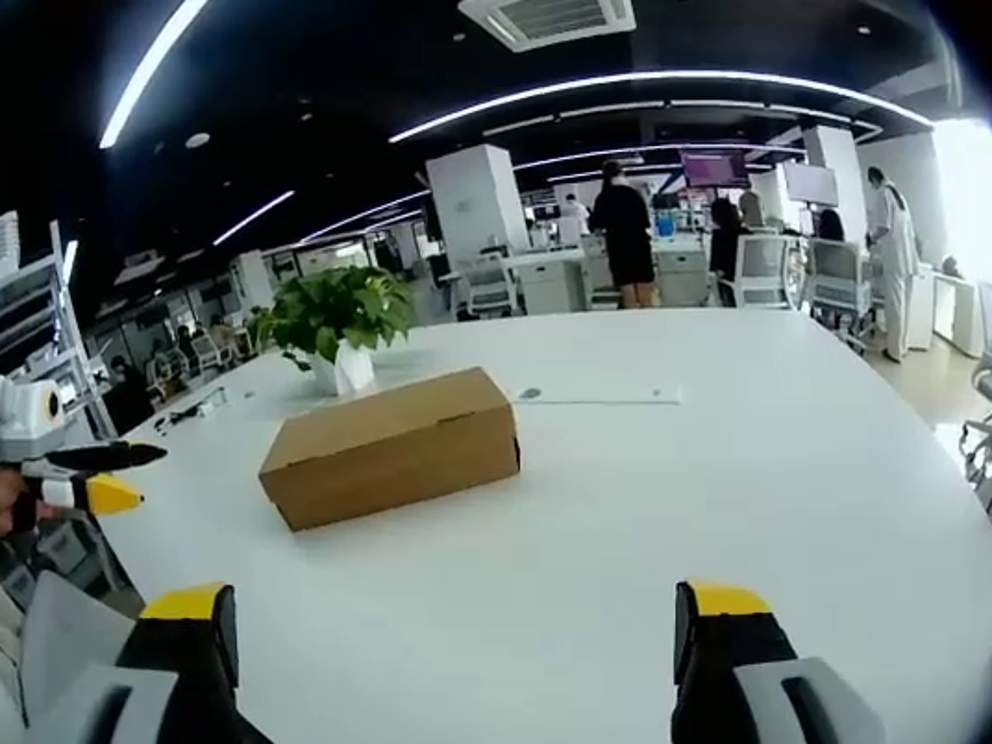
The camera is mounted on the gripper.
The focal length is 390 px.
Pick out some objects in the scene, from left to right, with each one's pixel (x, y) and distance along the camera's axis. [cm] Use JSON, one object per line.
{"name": "white office chair", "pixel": [208, 352], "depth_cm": 496.4}
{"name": "white square pillar", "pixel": [252, 285], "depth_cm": 525.8}
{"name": "green potted plant", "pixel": [328, 322], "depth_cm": 77.9}
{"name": "brown cardboard box", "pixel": [441, 435], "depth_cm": 41.5}
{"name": "white square pillar", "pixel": [476, 198], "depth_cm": 498.7}
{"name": "white office chair", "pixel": [491, 291], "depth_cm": 331.8}
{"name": "white desk", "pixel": [552, 282], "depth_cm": 301.6}
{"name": "white office chair", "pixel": [602, 295], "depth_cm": 290.6}
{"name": "computer monitor", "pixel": [702, 171], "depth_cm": 213.6}
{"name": "white office chair", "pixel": [759, 280], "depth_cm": 182.2}

